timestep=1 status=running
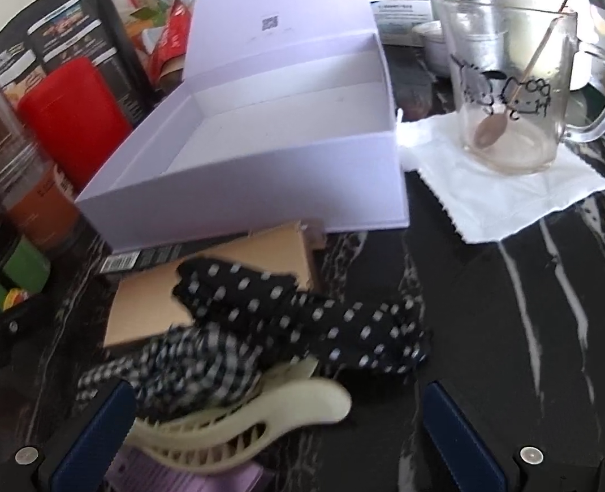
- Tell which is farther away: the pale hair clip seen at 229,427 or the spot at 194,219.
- The spot at 194,219.
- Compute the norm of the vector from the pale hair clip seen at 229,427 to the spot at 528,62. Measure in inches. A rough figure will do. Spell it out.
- Eight inches.
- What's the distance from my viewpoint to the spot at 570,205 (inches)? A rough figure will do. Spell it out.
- Six inches.
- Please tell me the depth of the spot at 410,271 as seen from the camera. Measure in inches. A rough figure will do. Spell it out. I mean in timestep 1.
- Seven inches.
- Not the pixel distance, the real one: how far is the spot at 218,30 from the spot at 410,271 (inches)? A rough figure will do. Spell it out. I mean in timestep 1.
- Fourteen inches.
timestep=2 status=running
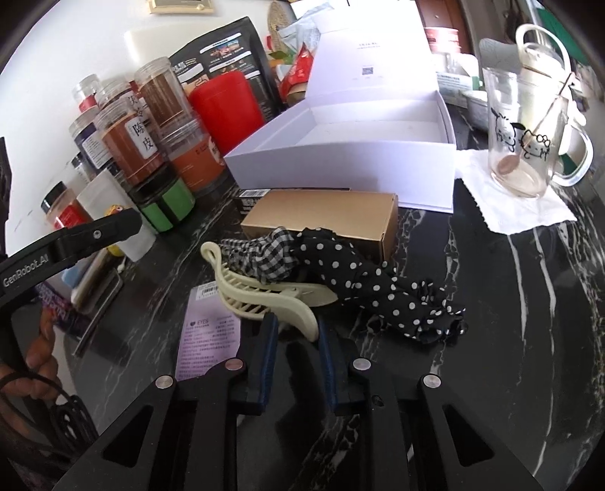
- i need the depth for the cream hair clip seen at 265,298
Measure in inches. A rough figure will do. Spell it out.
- Five inches.
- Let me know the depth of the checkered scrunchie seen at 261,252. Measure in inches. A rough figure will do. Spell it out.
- Five inches.
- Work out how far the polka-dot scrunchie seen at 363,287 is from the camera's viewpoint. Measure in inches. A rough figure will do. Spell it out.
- Four inches.
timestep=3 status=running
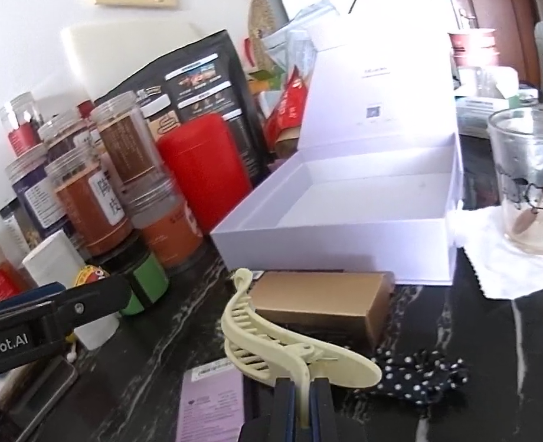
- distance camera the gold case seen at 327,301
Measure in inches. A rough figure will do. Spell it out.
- Nine inches.
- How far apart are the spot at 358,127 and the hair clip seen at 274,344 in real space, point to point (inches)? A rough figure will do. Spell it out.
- Sixteen inches.
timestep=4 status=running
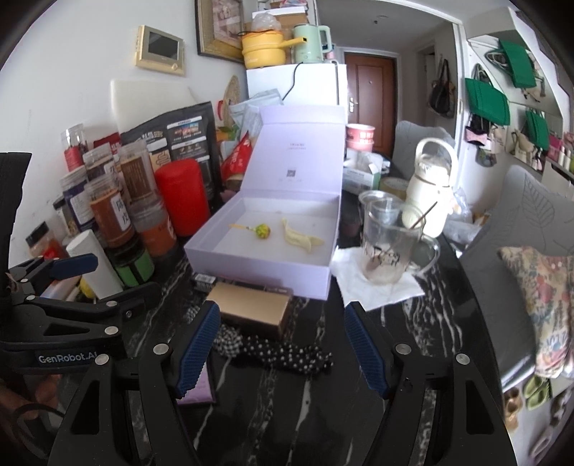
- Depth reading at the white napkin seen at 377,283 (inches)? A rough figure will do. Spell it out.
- Twelve inches.
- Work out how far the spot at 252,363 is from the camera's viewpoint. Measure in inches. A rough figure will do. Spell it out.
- Nine inches.
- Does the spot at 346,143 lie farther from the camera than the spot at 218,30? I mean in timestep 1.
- No.
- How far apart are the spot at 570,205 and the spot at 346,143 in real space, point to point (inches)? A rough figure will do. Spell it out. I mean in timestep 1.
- Six inches.
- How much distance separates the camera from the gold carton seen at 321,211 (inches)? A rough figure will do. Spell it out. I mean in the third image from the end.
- Six inches.
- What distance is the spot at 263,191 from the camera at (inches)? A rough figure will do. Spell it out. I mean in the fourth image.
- Nineteen inches.
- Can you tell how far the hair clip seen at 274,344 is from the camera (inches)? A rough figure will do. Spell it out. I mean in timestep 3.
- Five inches.
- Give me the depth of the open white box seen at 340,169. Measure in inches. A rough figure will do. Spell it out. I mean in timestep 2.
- Seven inches.
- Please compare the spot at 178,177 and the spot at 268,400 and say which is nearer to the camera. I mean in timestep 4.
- The spot at 268,400.
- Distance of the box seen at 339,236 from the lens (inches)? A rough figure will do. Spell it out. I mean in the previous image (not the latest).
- Eleven inches.
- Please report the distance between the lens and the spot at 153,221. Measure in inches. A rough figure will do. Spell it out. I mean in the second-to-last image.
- Sixteen inches.
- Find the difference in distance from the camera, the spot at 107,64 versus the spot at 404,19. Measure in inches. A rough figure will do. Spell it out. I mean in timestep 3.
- Three inches.
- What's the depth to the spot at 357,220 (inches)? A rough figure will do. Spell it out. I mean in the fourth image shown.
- Eighteen inches.
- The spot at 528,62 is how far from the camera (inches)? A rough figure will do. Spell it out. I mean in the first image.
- Five inches.
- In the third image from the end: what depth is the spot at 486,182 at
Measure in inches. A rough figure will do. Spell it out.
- Six inches.
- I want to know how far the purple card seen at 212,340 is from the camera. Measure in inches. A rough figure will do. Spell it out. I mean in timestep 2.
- Five inches.
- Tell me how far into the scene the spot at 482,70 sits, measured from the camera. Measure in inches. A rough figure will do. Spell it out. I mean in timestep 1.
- Six inches.
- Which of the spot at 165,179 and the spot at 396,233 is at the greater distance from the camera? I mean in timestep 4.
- The spot at 165,179.
